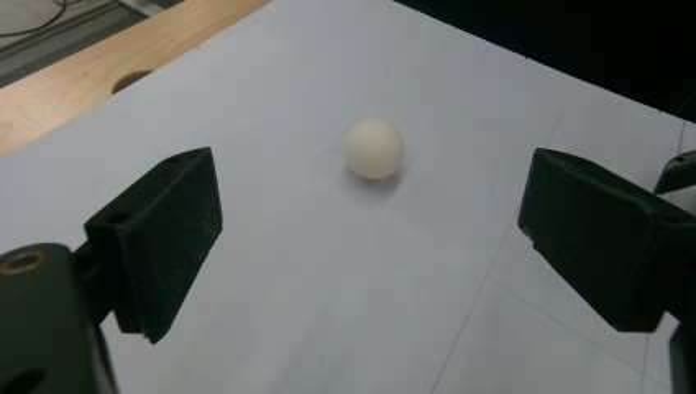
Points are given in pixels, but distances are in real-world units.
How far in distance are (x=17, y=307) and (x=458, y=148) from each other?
269 millimetres

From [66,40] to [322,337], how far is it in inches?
70.52

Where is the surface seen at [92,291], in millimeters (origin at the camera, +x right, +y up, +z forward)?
(-46, -17, 64)

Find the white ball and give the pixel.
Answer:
(375, 148)

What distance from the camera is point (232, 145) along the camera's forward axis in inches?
10.09

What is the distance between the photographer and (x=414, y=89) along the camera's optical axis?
1.031 ft

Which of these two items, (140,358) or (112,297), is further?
(140,358)

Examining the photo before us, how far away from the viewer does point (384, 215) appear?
0.770ft

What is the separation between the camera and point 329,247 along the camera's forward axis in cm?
21.8

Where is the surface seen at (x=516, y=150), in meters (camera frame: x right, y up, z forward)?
(0.134, 0.037, 0.283)

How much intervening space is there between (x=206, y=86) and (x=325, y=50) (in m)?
0.115

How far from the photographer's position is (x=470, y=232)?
0.234 meters

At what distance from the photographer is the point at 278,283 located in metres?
0.201

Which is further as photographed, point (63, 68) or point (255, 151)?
point (63, 68)

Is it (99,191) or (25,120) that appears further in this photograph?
(25,120)

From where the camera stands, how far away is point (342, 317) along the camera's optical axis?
7.64 inches

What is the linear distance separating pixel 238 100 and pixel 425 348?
0.224 m

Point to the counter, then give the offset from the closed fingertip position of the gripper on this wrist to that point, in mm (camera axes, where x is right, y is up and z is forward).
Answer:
(329, 271), offset (-16, -48, 101)

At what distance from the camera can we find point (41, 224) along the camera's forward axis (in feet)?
0.684
